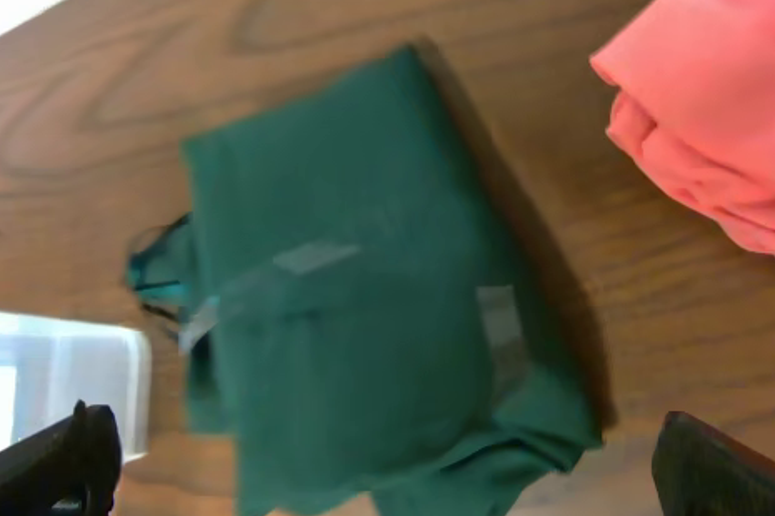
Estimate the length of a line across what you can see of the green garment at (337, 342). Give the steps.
True size ≈ 16.6 cm
Edge pixels: (187, 408), (557, 248)
Size in pixels = √((557 - 187)² + (408 - 248)²) = 403 px
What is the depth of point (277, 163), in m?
0.215
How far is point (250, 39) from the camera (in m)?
0.288
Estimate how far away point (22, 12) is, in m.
0.390
